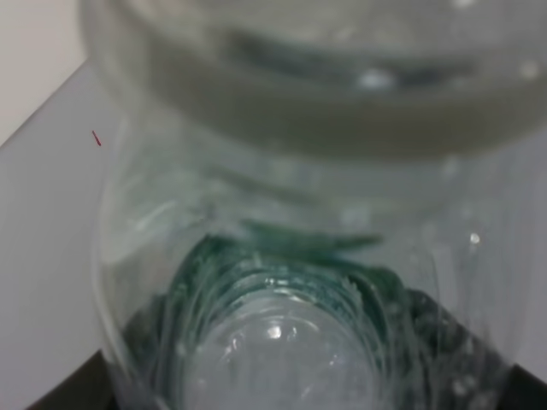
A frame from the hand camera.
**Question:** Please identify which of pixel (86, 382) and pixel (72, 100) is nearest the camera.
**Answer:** Pixel (86, 382).

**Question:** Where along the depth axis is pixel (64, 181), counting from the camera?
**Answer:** ~382 mm.

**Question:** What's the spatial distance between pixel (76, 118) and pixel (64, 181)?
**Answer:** ~48 mm.

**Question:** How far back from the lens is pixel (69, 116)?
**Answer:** ~369 mm.

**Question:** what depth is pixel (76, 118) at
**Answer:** ~371 mm.

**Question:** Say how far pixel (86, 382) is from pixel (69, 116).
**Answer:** ~302 mm.

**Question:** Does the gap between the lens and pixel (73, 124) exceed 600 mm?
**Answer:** No.

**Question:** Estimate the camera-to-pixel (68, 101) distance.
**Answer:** ~365 mm.

